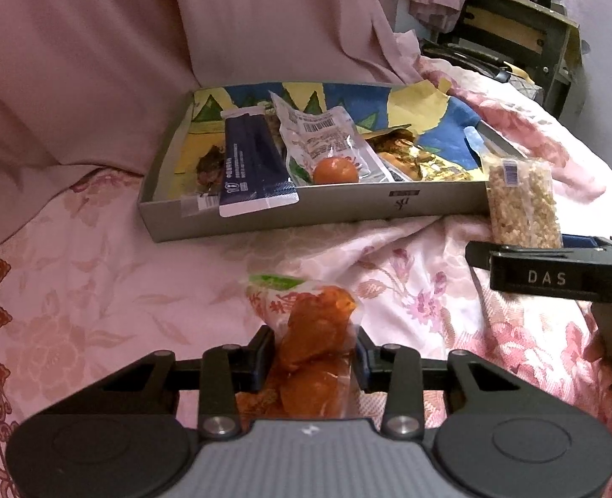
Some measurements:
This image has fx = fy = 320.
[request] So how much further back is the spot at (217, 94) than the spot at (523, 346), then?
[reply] 7.4 in
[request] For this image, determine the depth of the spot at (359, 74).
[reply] 16.2 in
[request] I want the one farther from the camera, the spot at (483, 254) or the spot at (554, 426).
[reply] The spot at (483, 254)
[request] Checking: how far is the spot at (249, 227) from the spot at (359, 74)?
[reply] 13.3 in
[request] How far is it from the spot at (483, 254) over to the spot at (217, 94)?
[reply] 13.9 in
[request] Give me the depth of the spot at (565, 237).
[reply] 9.4 in
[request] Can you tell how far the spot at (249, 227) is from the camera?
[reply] 8.3 in
